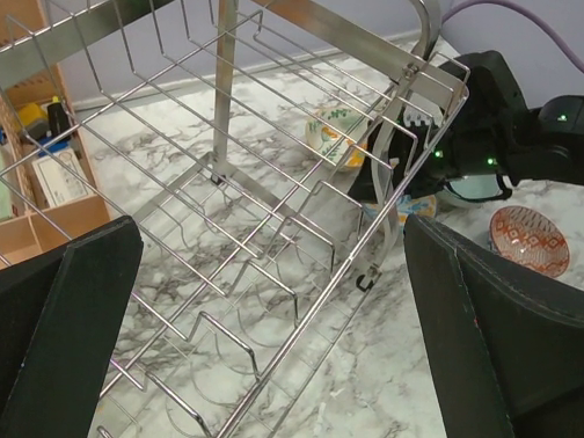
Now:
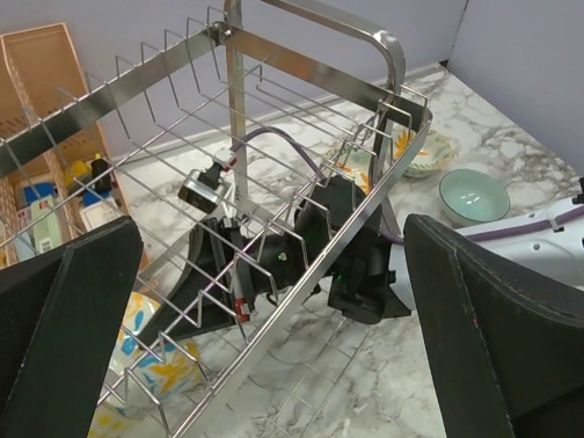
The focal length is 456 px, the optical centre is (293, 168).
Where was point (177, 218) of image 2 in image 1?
[146, 176]
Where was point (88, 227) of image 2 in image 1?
[42, 184]
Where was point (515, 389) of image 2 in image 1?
on the gripper
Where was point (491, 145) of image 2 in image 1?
hidden
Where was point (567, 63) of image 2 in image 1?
[568, 40]
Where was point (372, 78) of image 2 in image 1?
hidden
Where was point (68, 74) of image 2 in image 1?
[22, 0]
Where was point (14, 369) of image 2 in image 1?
on the gripper
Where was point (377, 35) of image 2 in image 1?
out of view
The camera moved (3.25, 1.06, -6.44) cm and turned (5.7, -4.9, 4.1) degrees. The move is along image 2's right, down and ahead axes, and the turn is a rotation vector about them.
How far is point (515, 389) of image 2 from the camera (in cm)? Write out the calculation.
Match in image 1: it moves with the camera, so can't triangulate
Depth by eye: about 7.5 cm
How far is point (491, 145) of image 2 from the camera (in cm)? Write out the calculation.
Match in image 1: hidden, so can't triangulate
Depth by eye: about 91.7 cm
